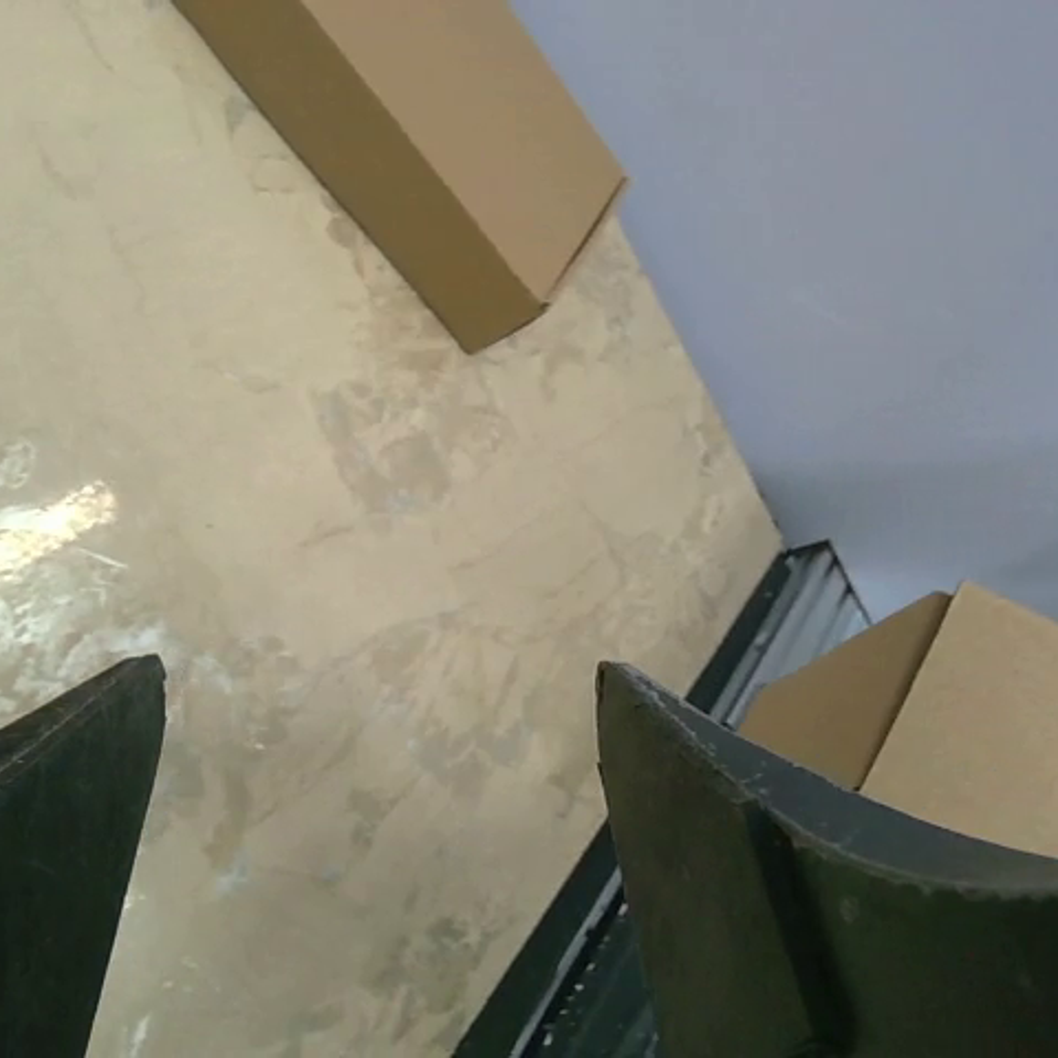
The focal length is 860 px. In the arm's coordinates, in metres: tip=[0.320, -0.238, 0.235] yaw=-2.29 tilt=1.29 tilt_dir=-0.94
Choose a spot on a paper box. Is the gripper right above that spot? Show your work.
Paper box: pixel (966, 715)
Spot straight below the gripper: (25, 779)
Offset right in the image ≈ 0.110 m
Offset up in the image ≈ -0.003 m
Image right, in the arm's axes = (cos(yaw), sin(yaw)) = (cos(-2.29), sin(-2.29)) = (-0.659, -0.752)
Image up, in the arm's axes = (-sin(yaw), cos(yaw)) = (0.752, -0.659)
Move = offset right × image right + offset up × image up = 0.110 × (-0.659, -0.752) + (-0.003) × (0.752, -0.659) = (-0.075, -0.081) m
Target = tip + move = (0.320, -0.238) + (-0.075, -0.081) = (0.245, -0.319) m
Length of the move = √((-0.075)² + (-0.081)²) = 0.110 m
Lined up (within 0.02 m)? 0.110 ≥ 0.02, so no
